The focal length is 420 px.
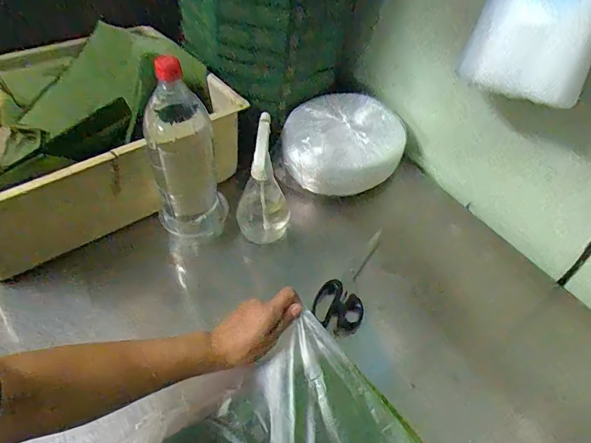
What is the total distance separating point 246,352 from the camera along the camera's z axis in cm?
48.2

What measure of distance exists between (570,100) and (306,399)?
0.462m

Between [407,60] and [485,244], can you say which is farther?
[407,60]

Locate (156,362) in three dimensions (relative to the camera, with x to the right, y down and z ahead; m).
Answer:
(-0.143, 0.145, 0.424)

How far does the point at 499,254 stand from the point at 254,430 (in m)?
0.525

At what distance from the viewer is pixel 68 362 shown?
37.5 cm

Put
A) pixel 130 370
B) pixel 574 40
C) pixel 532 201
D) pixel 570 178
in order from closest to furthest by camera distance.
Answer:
1. pixel 130 370
2. pixel 574 40
3. pixel 570 178
4. pixel 532 201

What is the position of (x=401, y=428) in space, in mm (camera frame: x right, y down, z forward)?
(117, 229, 460)

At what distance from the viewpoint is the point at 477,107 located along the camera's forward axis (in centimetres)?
74.6

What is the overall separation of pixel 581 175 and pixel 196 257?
1.997ft

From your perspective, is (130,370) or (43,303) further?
(43,303)

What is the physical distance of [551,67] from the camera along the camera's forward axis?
1.608 feet

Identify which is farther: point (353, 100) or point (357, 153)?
point (353, 100)

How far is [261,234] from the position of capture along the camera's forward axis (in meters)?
0.720

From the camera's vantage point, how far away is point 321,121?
2.587 ft

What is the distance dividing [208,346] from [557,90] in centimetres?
49.7

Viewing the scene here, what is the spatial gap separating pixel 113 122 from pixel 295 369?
44.8 cm

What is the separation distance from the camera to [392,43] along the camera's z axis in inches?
32.78

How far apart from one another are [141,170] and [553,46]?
55.3 cm

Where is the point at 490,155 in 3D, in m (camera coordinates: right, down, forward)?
(0.353, -0.120, 0.771)

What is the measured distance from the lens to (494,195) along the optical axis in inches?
31.11

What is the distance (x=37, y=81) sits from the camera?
0.807 metres

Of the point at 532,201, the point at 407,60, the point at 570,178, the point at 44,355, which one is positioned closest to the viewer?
the point at 44,355
